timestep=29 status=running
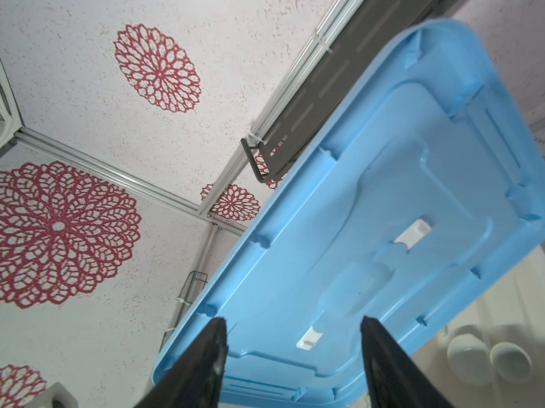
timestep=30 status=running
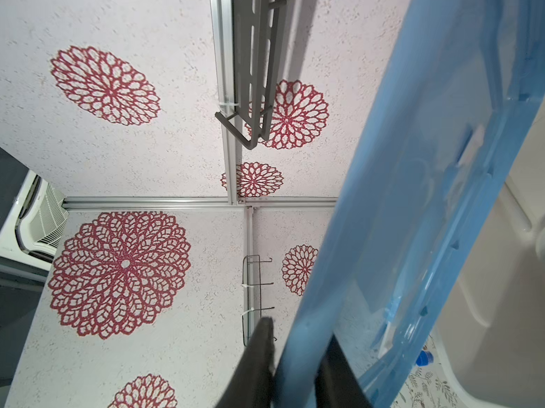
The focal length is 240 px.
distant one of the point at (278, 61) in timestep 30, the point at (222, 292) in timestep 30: The point at (222, 292) in timestep 30.
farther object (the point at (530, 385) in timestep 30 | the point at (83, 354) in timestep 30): The point at (83, 354) in timestep 30.
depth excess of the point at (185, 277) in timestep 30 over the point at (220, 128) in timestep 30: 191 millimetres.
